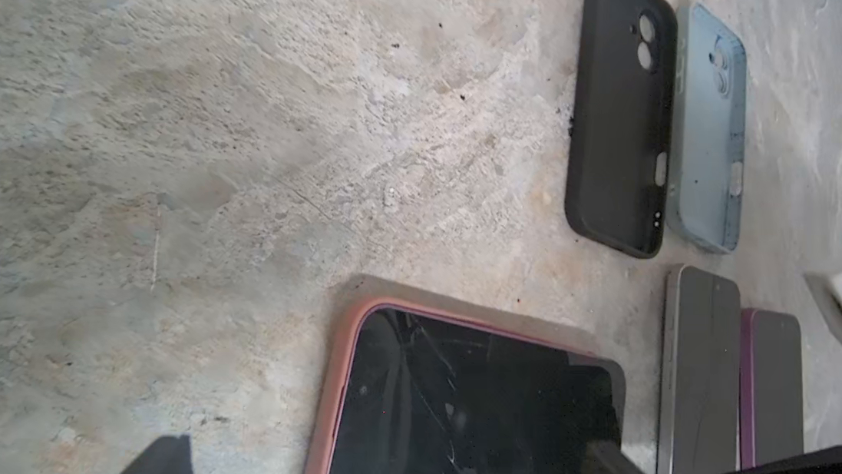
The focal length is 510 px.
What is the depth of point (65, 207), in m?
0.146
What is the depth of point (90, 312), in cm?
14.6
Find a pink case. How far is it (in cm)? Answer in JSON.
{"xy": [323, 411], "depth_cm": 17.9}
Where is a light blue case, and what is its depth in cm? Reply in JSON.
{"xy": [711, 130], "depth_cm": 35.0}
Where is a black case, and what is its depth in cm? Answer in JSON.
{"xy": [622, 111], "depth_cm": 29.4}
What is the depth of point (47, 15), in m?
0.149
